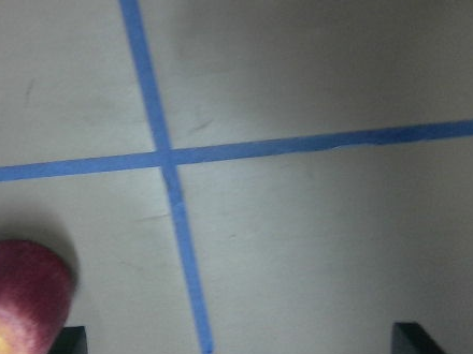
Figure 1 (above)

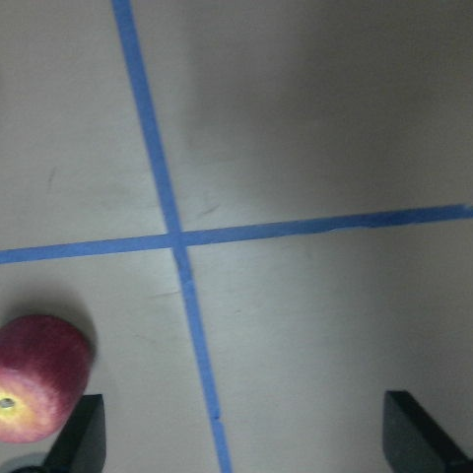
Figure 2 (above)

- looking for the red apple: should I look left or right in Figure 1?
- Left
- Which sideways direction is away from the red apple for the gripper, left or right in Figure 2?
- Right
